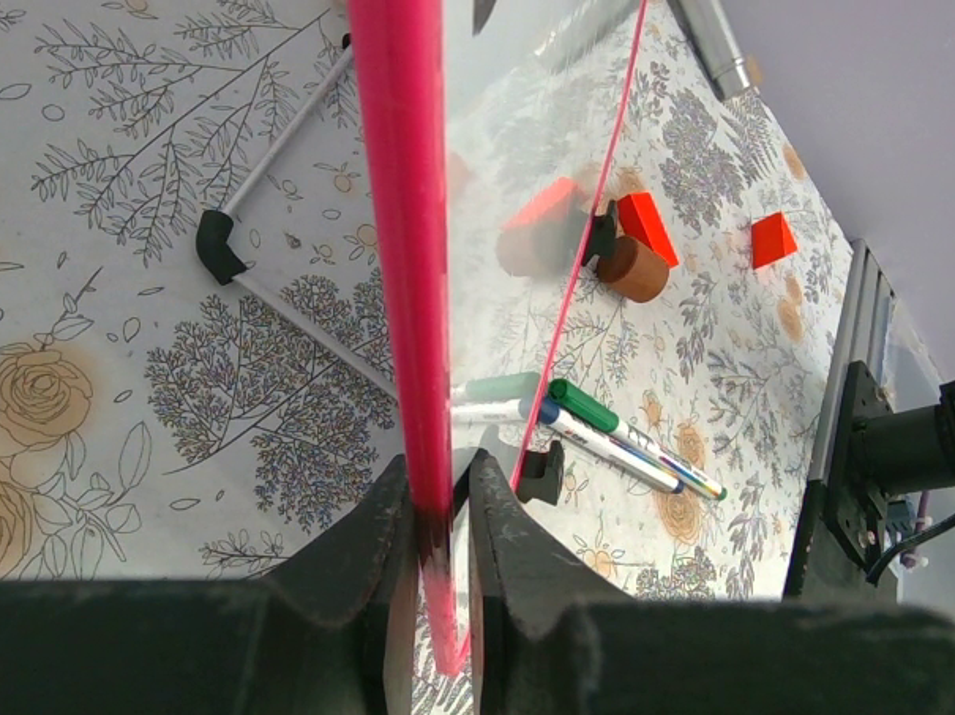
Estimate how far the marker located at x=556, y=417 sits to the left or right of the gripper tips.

For the marker located at x=556, y=417: 5.1 centimeters right.

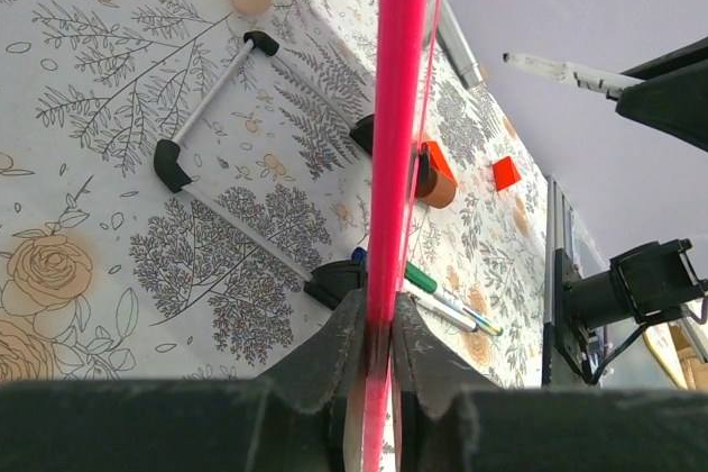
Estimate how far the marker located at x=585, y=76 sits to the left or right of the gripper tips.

For the marker located at x=585, y=76: 9.7 centimeters right.

